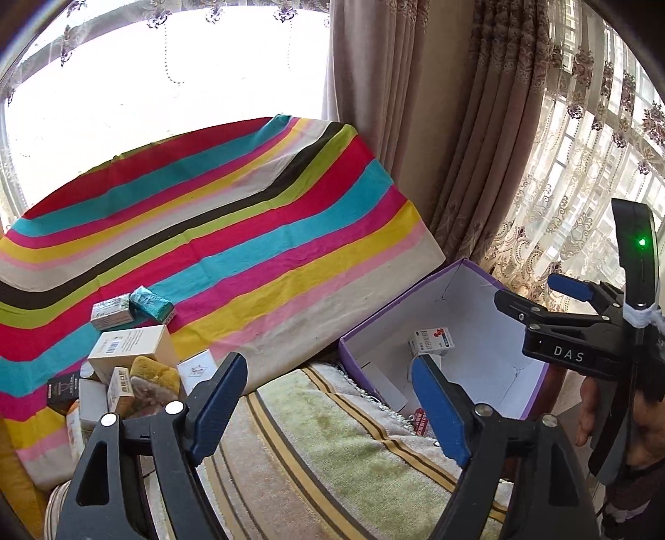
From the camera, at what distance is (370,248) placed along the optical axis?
41.9 centimetres

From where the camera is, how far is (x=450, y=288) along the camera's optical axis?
0.47 metres

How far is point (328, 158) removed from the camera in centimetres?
49.1

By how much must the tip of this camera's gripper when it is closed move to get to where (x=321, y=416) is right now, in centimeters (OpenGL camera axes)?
(-0.5, -6.3, -4.7)

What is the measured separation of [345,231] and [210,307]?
10.31 inches

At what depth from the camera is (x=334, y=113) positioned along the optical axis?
48.6cm

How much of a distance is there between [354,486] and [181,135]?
746 mm

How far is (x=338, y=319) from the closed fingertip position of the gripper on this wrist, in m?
0.19

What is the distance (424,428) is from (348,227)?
0.35 m

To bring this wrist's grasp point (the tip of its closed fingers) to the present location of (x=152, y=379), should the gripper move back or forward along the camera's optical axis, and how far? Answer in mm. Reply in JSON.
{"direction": "forward", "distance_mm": 45}

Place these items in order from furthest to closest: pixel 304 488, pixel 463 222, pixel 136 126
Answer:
pixel 463 222
pixel 136 126
pixel 304 488

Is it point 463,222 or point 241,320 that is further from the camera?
point 463,222

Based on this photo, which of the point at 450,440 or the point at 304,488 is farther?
the point at 304,488

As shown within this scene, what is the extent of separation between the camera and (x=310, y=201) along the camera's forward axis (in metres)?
0.50

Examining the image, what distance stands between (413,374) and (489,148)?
95.3 centimetres

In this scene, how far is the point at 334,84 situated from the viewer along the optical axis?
1.404ft

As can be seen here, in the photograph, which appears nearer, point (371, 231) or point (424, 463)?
point (424, 463)

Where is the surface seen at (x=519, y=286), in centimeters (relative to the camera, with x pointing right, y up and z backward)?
(88.7, 0.4, -94.7)

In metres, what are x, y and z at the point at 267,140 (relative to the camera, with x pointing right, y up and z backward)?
(-0.164, 0.402, -0.602)

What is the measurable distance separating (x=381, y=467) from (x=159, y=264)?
0.42m

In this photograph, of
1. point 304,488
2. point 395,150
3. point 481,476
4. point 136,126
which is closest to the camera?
point 481,476

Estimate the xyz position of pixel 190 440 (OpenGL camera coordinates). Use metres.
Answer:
(-0.043, -0.047, -0.061)

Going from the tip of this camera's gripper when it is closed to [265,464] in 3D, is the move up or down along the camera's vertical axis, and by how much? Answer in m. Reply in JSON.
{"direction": "down", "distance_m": 0.080}

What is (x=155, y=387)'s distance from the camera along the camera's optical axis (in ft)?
0.57

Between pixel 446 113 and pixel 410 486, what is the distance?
1.04 metres

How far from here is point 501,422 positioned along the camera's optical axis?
61 mm

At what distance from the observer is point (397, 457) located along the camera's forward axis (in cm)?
13.8
